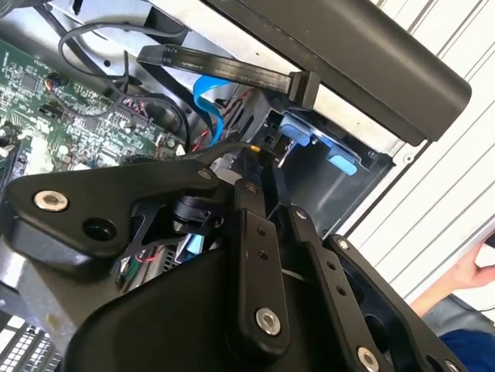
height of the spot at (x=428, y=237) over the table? roughly 0 inches
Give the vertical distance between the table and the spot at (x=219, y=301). roughly 10 inches
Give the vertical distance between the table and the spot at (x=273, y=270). roughly 9 inches
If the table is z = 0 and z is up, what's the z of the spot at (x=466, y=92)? roughly 7 inches
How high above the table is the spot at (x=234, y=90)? roughly 4 inches
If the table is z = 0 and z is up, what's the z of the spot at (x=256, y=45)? roughly 7 inches
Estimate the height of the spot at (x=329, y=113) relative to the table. roughly 7 inches
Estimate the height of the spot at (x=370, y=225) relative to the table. roughly 0 inches
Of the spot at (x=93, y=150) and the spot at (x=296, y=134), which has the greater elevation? the spot at (x=296, y=134)
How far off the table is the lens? roughly 12 inches
